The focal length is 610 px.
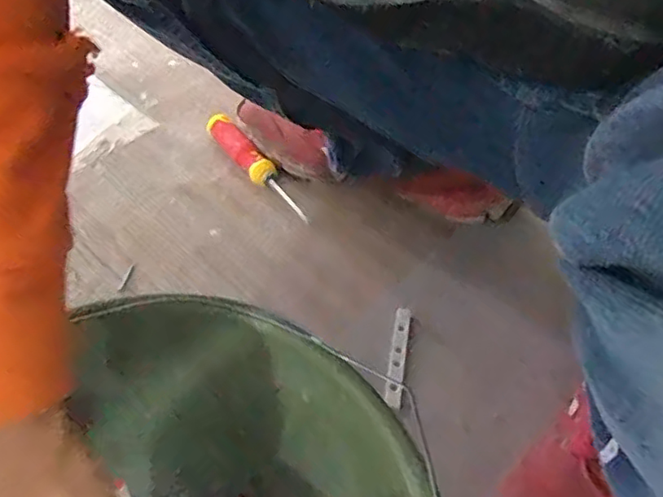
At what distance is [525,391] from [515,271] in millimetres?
104

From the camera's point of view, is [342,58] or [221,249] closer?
[342,58]

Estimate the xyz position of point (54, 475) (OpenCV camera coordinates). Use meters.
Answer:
(-0.095, 0.077, 0.209)

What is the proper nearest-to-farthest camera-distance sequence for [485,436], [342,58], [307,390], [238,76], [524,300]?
[307,390], [342,58], [238,76], [485,436], [524,300]

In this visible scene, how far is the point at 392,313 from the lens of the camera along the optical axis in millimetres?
515

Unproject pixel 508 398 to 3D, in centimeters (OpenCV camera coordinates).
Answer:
(12.4, 10.5, 47.5)

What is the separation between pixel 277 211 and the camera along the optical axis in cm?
57.6

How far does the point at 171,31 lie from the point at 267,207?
26.4 cm

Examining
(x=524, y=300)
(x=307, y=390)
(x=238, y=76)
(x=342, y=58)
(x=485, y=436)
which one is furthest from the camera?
(x=524, y=300)

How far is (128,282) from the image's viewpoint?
521mm

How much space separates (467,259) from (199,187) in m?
0.263

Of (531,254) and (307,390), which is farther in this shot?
(531,254)

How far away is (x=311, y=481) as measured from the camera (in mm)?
334

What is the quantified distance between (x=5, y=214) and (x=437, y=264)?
40.7 cm

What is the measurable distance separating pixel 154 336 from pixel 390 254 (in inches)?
11.00

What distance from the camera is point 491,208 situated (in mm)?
571

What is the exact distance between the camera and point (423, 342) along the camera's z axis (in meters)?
0.501

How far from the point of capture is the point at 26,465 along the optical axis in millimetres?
202

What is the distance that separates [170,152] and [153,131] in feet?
0.126

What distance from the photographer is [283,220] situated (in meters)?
0.567

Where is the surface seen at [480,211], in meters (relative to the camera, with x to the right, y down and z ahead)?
(0.133, -0.036, 0.571)

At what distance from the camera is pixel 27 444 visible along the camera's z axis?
202 millimetres

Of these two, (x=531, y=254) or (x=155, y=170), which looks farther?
(x=155, y=170)
